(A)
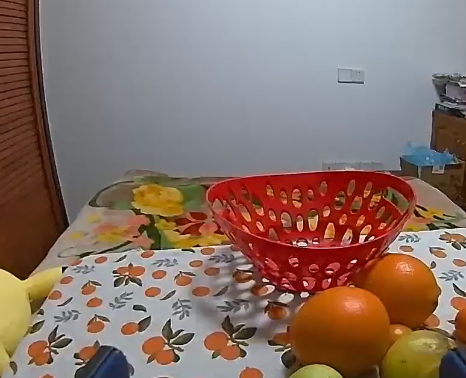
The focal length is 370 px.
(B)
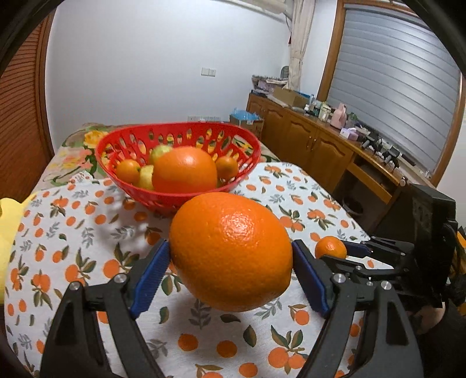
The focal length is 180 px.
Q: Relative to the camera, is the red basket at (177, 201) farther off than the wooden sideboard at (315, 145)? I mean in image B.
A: No.
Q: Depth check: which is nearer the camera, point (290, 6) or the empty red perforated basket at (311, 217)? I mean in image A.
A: The empty red perforated basket at (311, 217).
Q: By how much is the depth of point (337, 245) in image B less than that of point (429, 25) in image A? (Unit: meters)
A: 1.84 metres.
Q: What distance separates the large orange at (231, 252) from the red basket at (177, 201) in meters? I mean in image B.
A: 0.11 metres.
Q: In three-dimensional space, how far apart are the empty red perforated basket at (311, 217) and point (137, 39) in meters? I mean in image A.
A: 1.96 metres.
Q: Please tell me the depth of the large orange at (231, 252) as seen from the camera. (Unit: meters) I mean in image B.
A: 0.09 metres.
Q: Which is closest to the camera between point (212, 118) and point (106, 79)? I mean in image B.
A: Point (106, 79).
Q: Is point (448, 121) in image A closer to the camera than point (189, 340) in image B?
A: No.
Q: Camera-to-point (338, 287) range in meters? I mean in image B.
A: 0.06 metres.
